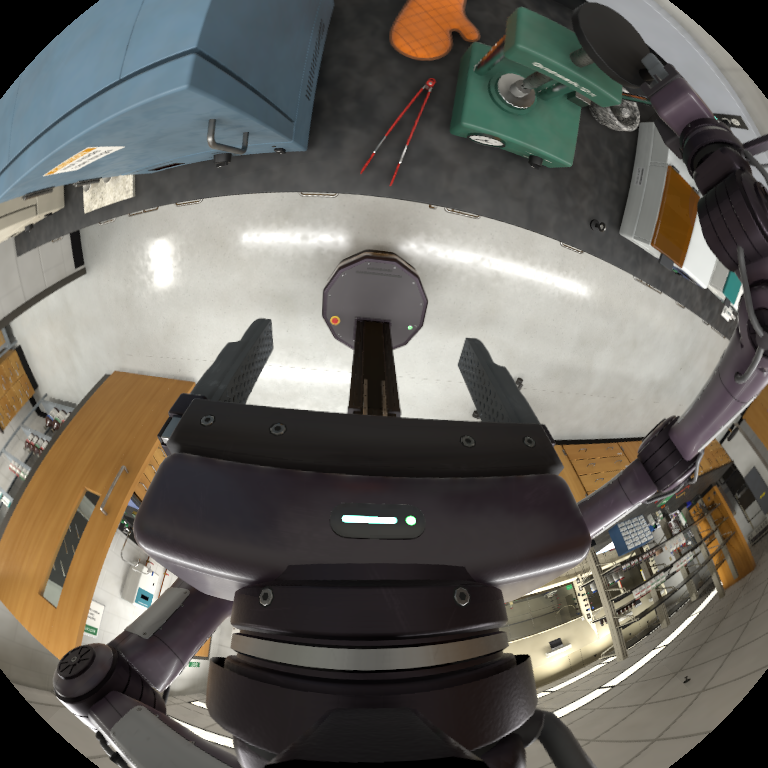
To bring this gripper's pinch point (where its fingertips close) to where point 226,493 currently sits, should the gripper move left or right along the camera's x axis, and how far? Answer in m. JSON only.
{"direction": "left", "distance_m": 0.024}

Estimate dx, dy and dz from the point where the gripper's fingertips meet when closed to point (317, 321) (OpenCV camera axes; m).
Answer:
(-0.386, -0.347, 1.491)

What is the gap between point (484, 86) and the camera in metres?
0.30

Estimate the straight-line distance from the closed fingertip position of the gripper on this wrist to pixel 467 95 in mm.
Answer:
556

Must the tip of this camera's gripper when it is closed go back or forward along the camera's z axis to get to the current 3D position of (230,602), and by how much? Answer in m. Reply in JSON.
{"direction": "forward", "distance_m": 0.079}

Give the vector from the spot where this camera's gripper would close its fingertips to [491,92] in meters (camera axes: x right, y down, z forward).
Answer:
(0.206, -0.509, 0.143)

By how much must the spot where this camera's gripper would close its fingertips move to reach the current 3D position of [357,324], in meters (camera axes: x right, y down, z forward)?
(-0.115, -0.254, 1.164)

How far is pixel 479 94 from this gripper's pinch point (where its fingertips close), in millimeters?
566

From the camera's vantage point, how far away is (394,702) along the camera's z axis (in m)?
0.02

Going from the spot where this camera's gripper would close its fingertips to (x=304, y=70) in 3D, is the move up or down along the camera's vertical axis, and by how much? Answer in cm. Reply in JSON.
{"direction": "up", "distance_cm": 51.6}

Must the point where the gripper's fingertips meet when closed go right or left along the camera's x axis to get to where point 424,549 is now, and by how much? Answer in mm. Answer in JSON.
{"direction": "right", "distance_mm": 17}

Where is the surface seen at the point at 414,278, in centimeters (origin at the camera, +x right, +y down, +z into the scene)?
(14.1, -48.8, 126.6)

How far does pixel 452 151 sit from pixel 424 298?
0.87 meters

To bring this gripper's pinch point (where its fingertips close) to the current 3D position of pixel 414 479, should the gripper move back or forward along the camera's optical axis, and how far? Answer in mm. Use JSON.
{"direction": "back", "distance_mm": 98}

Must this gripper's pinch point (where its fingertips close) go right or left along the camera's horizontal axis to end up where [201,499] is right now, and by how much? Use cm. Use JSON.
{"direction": "left", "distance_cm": 3.0}

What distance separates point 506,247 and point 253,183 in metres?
1.38

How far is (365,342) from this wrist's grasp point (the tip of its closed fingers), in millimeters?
1042

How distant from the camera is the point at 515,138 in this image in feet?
1.21

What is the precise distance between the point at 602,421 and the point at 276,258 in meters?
3.16

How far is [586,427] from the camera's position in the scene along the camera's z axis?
2365mm
